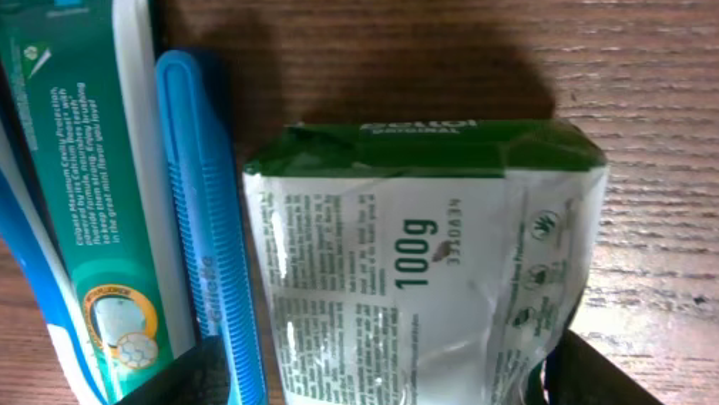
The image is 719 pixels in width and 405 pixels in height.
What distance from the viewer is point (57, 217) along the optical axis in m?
0.091

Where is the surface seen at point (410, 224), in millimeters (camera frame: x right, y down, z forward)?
(8, 3, 69)

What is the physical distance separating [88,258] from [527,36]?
9.4cm

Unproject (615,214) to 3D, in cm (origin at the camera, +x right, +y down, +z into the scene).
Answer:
(5.3, 0.2, 9.4)

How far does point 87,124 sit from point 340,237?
0.053m

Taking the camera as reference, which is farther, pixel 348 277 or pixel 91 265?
pixel 91 265

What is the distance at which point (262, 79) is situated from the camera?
9.0cm

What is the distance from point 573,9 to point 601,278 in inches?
2.25

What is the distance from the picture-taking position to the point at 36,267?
0.322ft

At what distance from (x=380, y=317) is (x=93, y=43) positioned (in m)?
0.070

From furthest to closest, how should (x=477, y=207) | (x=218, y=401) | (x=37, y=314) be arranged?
(x=37, y=314)
(x=218, y=401)
(x=477, y=207)

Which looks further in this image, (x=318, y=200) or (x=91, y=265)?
(x=91, y=265)

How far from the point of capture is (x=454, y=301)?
73 mm

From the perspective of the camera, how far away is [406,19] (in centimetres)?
8.3

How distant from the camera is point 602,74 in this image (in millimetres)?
83

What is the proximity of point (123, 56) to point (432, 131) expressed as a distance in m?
0.057

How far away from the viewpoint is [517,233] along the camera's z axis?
68 millimetres

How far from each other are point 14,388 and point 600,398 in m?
0.151

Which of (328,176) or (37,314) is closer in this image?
(328,176)

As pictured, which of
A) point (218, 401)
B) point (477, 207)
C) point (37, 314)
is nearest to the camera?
point (477, 207)

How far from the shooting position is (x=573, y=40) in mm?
81

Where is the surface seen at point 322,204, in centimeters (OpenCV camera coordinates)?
(-0.5, 0.0, 6.9)

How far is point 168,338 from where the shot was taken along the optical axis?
10.0cm
